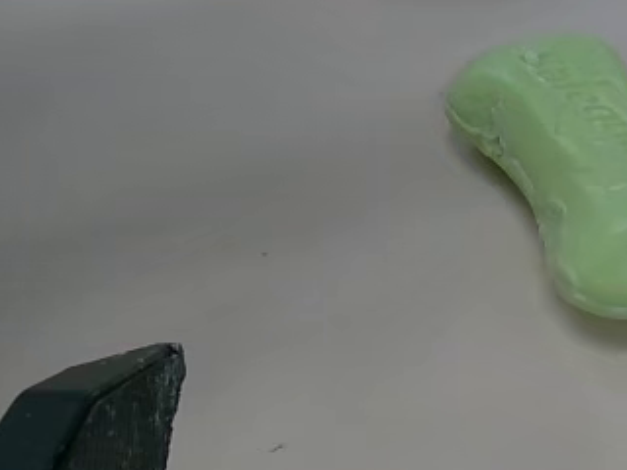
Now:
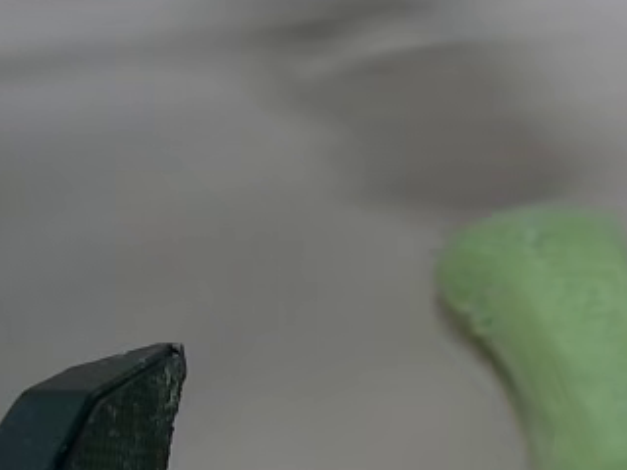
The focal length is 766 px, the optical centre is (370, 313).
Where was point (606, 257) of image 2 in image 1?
[605, 69]
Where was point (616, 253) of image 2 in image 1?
[614, 67]
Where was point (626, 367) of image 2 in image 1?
[626, 158]
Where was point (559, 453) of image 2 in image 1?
[566, 237]
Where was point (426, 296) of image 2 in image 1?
[436, 130]
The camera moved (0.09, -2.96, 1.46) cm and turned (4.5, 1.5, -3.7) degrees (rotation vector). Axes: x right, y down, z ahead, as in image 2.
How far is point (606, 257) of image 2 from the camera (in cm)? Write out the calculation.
In image 1: (605, 69)
Lens distortion: small
Corrected for the turn = (605, 69) rotated by (-4.5, -1.5, 3.7) degrees = (592, 150)
Shift in y = 150 - 257 = -107 px
Pixels from centre = 150 - 313 = -163 px
Depth = (focal length * move down - pixels from centre * move ahead) / shift = (766 * (-2.96) - (-163) * 1.46) / (-107) = (-2267.36 - (-237.98)) / (-107) = -2029.38 / (-107) = 19.0 cm
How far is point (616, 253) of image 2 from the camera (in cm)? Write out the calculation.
In image 1: (614, 67)
Lens distortion: small
Corrected for the turn = (614, 67) rotated by (-4.5, -1.5, 3.7) degrees = (600, 149)
Shift in y = 149 - 253 = -104 px
Pixels from centre = 149 - 313 = -164 px
Depth = (focal length * move down - pixels from centre * move ahead) / shift = (766 * (-2.96) - (-164) * 1.46) / (-104) = (-2267.36 - (-239.44)) / (-104) = -2027.92 / (-104) = 19.5 cm
